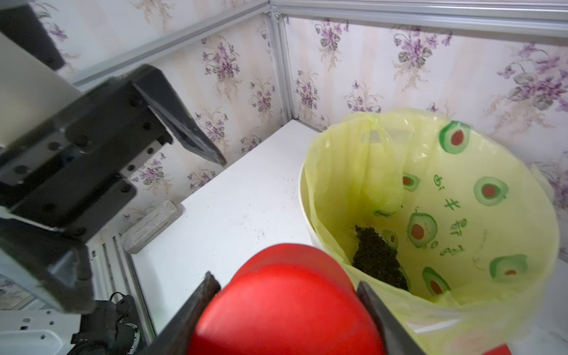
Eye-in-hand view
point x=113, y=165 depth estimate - 6 in.
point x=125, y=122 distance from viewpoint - 6 in.
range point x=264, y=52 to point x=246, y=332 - 31 in.
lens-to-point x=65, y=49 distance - 17 in.
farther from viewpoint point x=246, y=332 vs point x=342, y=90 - Point x=342, y=90.
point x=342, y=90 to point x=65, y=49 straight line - 26 in.
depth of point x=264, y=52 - 28 in.
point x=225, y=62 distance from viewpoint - 25 in.
